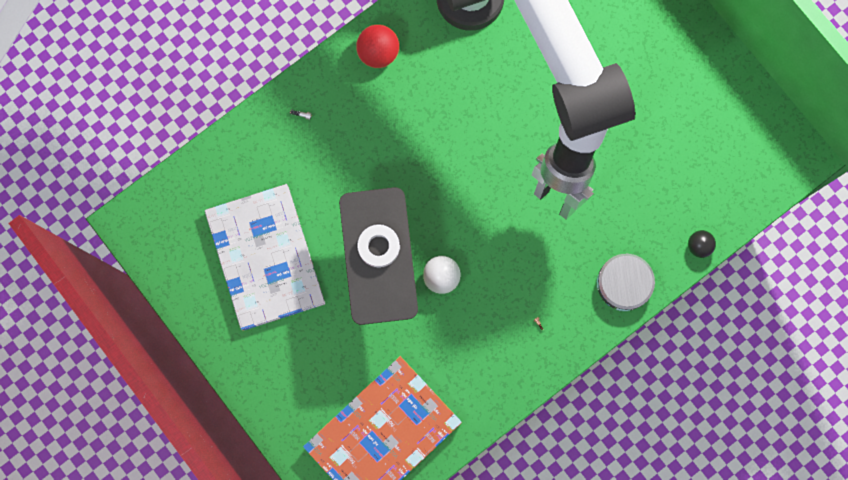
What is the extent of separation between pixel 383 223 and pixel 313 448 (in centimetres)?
35.5

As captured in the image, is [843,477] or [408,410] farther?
[843,477]

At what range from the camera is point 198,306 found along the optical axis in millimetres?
2110

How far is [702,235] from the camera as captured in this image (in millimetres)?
2083

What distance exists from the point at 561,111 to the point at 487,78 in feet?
1.074

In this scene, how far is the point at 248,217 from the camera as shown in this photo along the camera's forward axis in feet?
6.916

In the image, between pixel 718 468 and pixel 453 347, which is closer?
pixel 453 347

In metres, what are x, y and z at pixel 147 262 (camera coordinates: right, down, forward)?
(-0.428, 0.035, 2.120)

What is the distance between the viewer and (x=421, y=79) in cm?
216.1

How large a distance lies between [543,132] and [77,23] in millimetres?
1265

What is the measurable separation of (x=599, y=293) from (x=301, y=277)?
457 mm

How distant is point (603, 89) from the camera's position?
5.954ft

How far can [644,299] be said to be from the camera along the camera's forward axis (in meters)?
2.074

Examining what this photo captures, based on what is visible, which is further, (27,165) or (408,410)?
(27,165)

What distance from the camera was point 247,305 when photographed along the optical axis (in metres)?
2.088

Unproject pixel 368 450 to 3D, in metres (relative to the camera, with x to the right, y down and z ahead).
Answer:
(-0.083, 0.314, 2.048)

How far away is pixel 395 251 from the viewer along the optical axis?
6.483 feet

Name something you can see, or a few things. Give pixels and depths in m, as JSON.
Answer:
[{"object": "ball", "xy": [377, 46], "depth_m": 2.101}]
